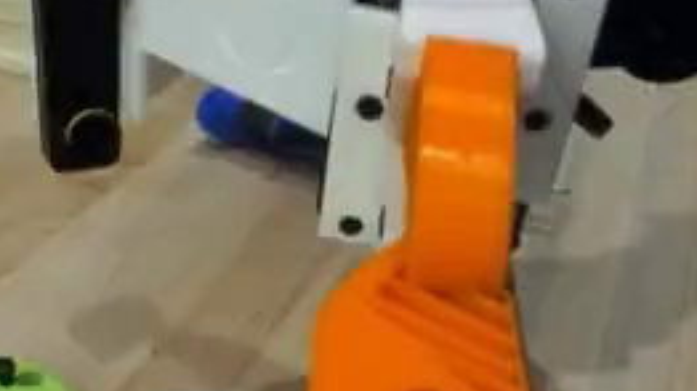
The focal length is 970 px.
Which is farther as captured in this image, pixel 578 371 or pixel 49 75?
pixel 578 371

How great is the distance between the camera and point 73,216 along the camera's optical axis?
0.529 metres

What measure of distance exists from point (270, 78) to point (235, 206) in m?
0.250

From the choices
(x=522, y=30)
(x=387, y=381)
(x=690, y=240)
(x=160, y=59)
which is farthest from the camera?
(x=690, y=240)

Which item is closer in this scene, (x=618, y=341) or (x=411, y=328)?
(x=411, y=328)

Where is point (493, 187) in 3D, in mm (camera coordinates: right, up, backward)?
(28, 1, -185)

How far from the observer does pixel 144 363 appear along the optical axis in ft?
1.396

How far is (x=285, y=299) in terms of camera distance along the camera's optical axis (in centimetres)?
47.5

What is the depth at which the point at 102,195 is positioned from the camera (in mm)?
551

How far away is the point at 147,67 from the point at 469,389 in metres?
0.220

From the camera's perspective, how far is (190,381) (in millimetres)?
416

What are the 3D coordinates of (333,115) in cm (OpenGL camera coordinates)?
(-0.4, 2.2, -27.7)

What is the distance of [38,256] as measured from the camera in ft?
1.618

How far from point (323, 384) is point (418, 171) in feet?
0.155

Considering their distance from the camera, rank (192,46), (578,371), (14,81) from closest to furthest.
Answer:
(192,46) < (578,371) < (14,81)

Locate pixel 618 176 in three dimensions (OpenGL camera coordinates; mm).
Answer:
(173, 12, -615)

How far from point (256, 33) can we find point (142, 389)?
0.179m

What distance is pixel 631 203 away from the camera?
23.14 inches

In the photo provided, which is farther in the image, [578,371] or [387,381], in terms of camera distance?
[578,371]

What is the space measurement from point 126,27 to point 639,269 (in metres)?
0.313

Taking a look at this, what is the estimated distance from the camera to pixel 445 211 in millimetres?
185

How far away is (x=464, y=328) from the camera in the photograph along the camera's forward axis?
178mm

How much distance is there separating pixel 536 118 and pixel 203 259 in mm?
267
